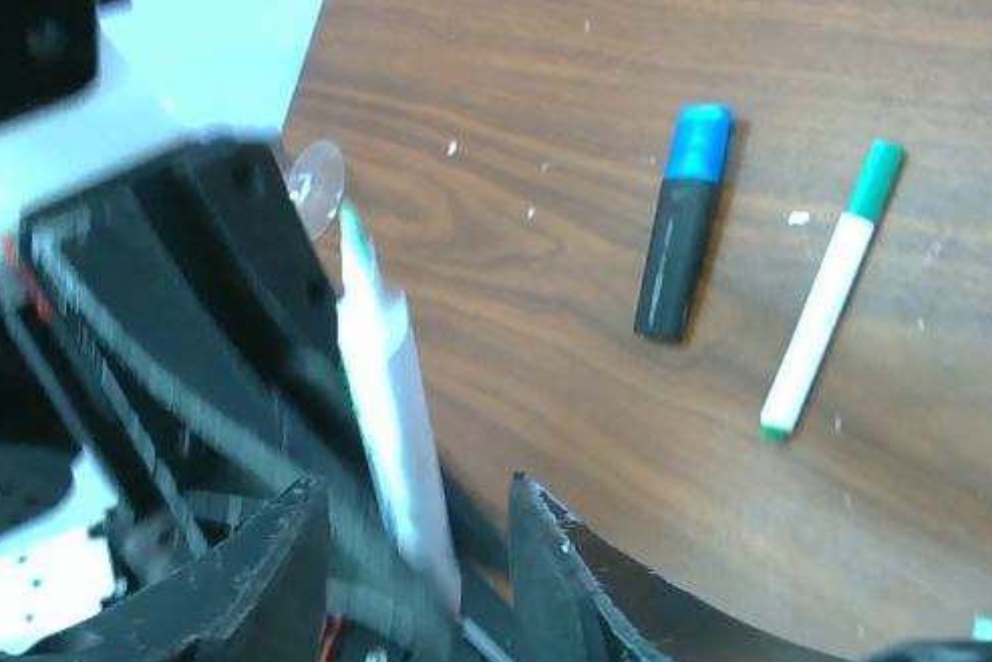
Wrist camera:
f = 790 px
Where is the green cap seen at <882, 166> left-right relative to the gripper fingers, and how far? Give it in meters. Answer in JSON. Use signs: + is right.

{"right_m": 0.177}

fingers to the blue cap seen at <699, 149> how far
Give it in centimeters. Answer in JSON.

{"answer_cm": 26.9}

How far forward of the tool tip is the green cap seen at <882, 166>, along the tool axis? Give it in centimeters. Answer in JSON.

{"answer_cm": 17.8}

